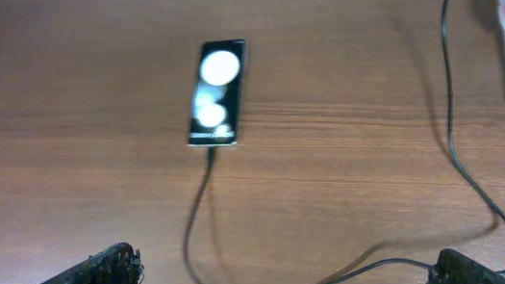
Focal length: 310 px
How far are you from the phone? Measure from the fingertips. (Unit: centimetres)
38.1 centimeters from the fingertips.
